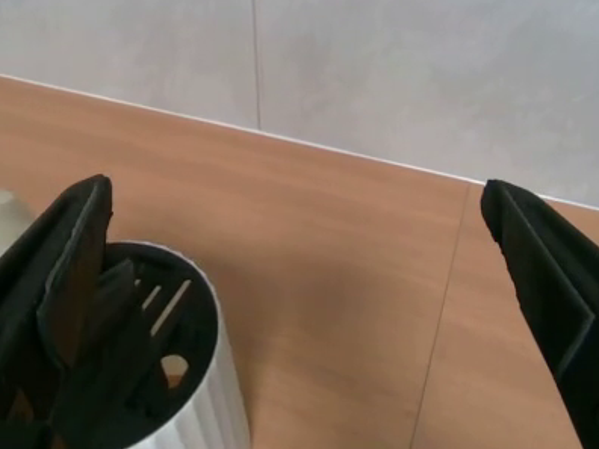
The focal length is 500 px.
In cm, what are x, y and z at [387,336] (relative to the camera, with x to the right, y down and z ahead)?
(8.8, 11.4, 51.1)

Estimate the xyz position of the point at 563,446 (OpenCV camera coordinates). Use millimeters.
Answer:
(221, 187, 433)

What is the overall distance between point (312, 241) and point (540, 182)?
0.309m

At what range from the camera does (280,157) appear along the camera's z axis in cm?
72.6

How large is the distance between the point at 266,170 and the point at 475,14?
0.330 metres

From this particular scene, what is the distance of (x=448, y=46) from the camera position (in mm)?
568

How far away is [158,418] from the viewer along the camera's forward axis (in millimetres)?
247

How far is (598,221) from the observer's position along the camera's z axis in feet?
2.083

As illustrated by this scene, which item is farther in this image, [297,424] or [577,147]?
[577,147]

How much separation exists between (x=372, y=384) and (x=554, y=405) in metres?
0.161

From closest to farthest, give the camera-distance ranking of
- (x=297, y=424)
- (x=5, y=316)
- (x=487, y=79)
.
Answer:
1. (x=5, y=316)
2. (x=297, y=424)
3. (x=487, y=79)

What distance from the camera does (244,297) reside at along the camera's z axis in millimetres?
544

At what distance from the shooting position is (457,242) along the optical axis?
60.5cm

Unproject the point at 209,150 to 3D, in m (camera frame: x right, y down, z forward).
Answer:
(-0.140, -0.114, 0.744)

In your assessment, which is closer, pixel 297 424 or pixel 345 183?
pixel 297 424

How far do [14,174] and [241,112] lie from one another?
357 millimetres

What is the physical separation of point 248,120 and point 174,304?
510 mm

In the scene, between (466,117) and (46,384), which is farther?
(466,117)

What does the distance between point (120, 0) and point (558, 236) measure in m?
0.735

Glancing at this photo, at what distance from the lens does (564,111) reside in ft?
1.900

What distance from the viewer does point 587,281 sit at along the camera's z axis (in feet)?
0.289

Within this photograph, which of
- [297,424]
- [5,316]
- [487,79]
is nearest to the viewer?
[5,316]

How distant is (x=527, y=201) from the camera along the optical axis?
108mm
